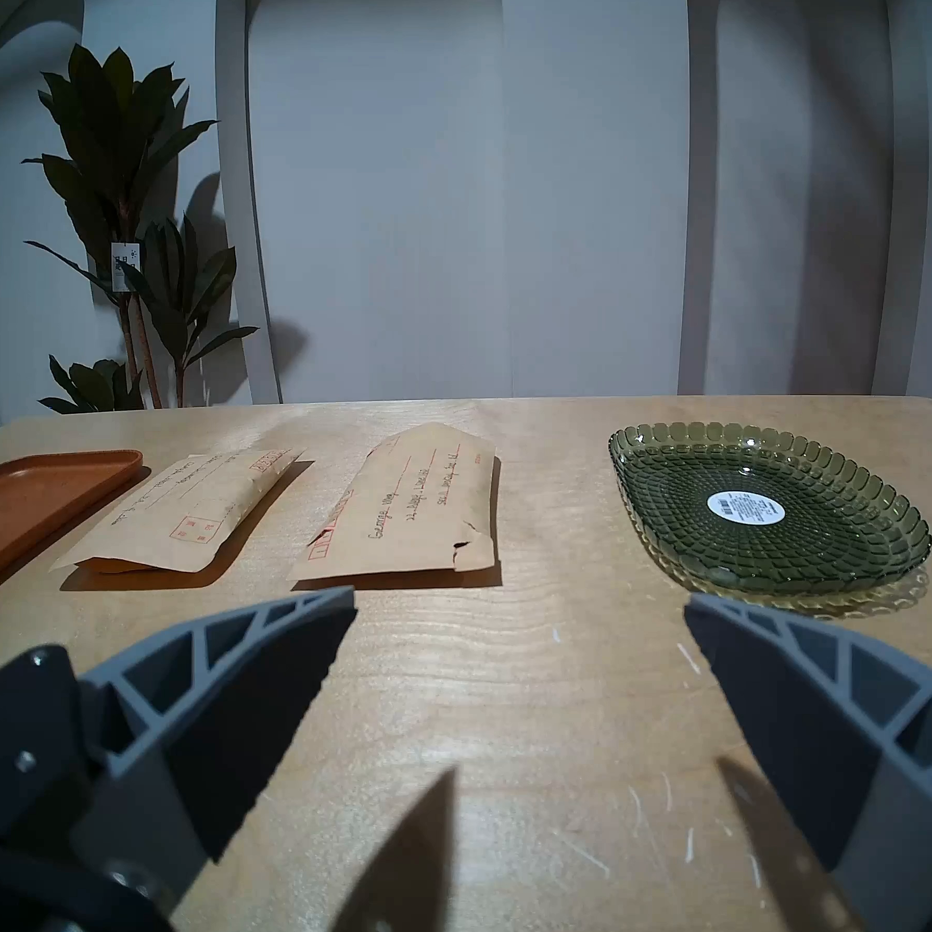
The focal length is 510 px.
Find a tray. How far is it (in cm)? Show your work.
Pixel: (806, 522)
Edge pixels: (627, 506), (919, 515)
Size in the image = sqrt((919 - 627)^2 + (515 - 506)^2) = 292 px
Real size: about 15.5 cm
Distance from the camera = focal length * real size / size in the image = 510 * 15.5 / 292 = 27.1 cm
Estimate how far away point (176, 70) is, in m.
1.179
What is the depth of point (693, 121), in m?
1.486
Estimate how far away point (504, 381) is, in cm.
170.8
